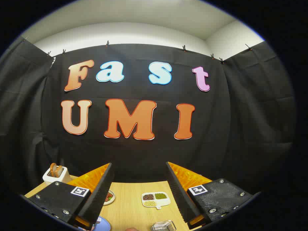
Along the camera's viewing axis, the spot at column 144, row 124 is 73.6 cm out.
Comparing the spot at column 191, row 131 and the white toaster at column 57, row 174, the more distant object is the spot at column 191, row 131.
In camera coordinates, the spot at column 151, row 155 has a depth of 73.3 cm.
The spot at column 203, row 85 lies at roughly 88.4 cm from the camera.
